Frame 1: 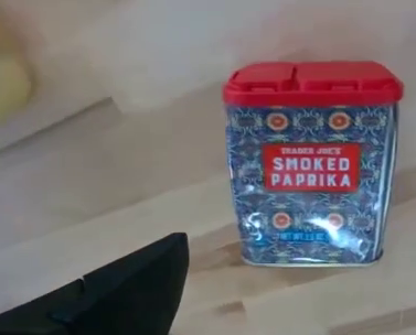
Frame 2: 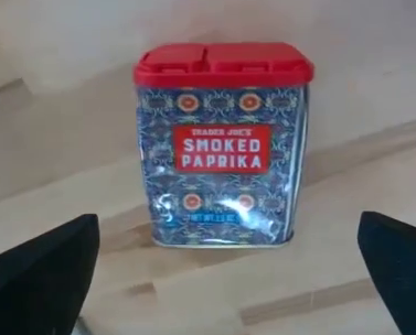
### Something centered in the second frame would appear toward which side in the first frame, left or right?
right

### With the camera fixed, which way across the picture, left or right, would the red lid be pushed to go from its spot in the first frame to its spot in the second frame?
left

